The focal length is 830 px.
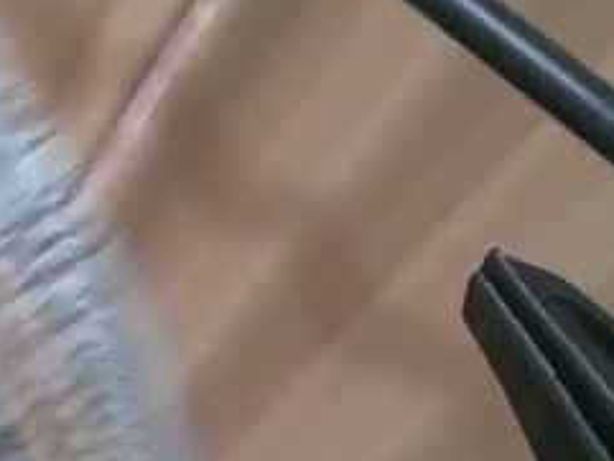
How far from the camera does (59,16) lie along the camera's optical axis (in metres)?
0.74

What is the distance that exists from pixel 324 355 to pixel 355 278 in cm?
8.1

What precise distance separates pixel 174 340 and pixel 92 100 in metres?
0.24

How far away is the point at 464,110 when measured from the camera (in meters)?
0.65

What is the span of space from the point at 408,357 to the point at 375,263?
87 millimetres

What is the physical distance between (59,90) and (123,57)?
0.08 metres

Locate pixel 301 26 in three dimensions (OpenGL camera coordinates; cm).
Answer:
(-0.7, 15.6, -67.6)

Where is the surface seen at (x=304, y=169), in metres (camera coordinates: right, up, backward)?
(-0.005, 0.050, -0.710)

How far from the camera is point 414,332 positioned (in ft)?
2.38

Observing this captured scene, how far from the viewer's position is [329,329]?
29.40 inches

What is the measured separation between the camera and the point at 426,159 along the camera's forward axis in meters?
0.67

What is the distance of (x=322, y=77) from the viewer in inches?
26.88

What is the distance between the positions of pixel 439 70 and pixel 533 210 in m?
0.12

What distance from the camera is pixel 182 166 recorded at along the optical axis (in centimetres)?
74.5

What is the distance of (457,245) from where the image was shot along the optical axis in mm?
688

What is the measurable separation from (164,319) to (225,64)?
0.833 ft

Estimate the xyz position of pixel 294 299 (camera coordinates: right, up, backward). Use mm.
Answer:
(-13, -61, -750)

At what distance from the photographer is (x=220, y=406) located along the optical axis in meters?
0.81
